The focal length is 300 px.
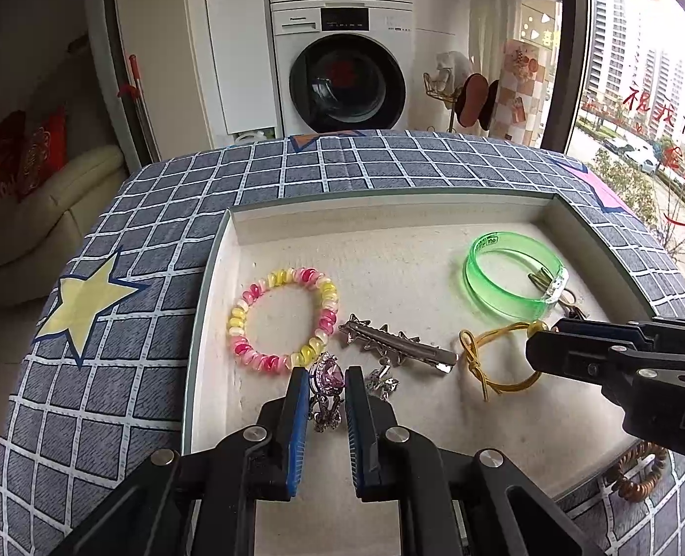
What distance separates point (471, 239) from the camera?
0.223 m

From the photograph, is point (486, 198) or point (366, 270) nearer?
point (366, 270)

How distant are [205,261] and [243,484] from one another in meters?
0.189

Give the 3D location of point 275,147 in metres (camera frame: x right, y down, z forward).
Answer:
(-0.087, -0.175, 0.371)

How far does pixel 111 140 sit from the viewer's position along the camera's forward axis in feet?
2.902

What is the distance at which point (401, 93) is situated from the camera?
0.997 metres

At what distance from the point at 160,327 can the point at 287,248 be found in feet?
0.344

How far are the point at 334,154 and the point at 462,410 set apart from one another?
0.310 meters

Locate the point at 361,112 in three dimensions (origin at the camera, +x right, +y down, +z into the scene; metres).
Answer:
(0.084, -0.683, 1.122)

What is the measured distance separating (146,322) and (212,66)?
1.298 m

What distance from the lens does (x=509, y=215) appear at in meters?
0.238

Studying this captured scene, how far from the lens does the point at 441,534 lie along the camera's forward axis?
0.137 feet

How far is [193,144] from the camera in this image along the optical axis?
3.040ft

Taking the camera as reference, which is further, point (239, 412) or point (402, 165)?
point (402, 165)

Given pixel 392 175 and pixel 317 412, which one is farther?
pixel 392 175

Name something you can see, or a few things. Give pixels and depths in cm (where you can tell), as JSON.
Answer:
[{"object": "beige tray", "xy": [423, 213], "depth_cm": 22.7}, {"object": "checked table", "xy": [128, 257], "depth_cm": 22.6}, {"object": "brown coil tie", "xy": [640, 473]}, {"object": "pink-and-yellow coil bracelet", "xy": [283, 326]}, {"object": "silver star hair clip", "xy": [396, 348], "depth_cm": 15.0}]

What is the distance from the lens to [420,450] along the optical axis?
0.069 metres

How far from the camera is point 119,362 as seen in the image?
0.151 meters
